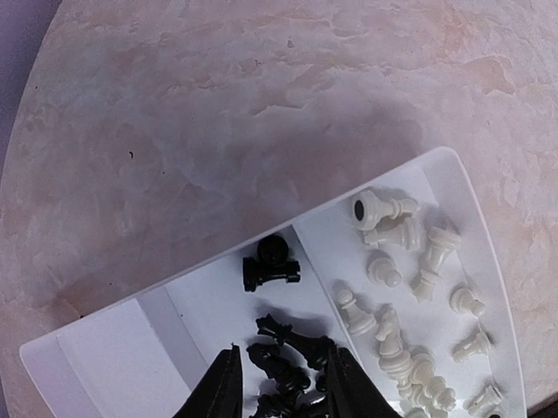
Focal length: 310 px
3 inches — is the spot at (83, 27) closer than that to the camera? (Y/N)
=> N
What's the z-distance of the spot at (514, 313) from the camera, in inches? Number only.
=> 6.1
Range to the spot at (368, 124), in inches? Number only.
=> 6.3
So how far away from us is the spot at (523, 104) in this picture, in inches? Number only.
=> 6.2
